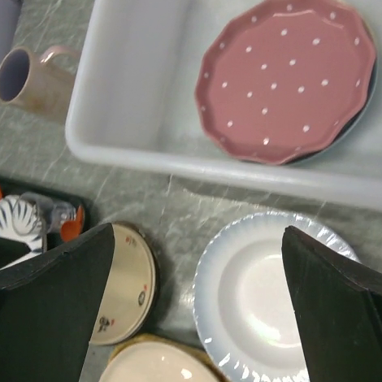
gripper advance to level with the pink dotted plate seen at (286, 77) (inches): 10
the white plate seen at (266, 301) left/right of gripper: right
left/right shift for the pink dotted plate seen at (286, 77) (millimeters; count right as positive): +92
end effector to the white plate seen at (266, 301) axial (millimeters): 49
